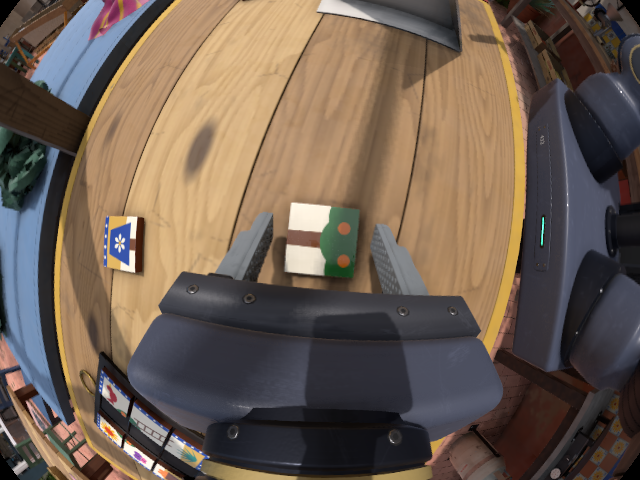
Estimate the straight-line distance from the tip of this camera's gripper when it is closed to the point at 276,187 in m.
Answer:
0.061

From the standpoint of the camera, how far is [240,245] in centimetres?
11.8

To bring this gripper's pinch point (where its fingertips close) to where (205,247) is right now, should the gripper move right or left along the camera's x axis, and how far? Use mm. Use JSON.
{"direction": "left", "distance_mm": 104}

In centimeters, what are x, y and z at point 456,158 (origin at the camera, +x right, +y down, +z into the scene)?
(13.9, -8.3, 19.8)

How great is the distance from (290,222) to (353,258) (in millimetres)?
57

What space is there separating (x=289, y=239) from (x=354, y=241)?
51mm

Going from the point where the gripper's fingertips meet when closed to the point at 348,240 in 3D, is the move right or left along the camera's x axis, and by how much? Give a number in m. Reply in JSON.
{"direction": "right", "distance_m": 0.020}

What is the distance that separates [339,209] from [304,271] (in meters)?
0.056

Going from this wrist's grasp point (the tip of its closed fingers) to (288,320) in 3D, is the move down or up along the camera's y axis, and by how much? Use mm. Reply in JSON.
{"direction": "down", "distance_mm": 30}

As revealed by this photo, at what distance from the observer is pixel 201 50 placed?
0.632 ft

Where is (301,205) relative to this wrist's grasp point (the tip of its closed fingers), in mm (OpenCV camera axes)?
(-17, -20, 16)

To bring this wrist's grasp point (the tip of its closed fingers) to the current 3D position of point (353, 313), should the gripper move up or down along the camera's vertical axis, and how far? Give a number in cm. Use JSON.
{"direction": "down", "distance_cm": 3.0}

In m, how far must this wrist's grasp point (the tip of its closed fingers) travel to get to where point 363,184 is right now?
0.062

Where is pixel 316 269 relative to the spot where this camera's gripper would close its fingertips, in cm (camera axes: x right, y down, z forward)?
(-0.5, 3.0, 1.5)

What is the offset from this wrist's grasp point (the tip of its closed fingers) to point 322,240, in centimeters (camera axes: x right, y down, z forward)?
(-0.1, 0.7, 1.6)

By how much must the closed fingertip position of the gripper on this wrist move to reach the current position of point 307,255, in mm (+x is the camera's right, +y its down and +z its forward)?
(-12, 19, 15)

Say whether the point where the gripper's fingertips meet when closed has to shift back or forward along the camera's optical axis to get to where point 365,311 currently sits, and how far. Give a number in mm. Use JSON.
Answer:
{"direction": "back", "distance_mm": 93}

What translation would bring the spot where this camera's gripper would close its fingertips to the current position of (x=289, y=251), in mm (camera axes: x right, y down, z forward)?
(-26, 16, 15)

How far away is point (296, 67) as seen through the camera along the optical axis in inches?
7.70

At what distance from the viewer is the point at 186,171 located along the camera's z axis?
18.9 cm
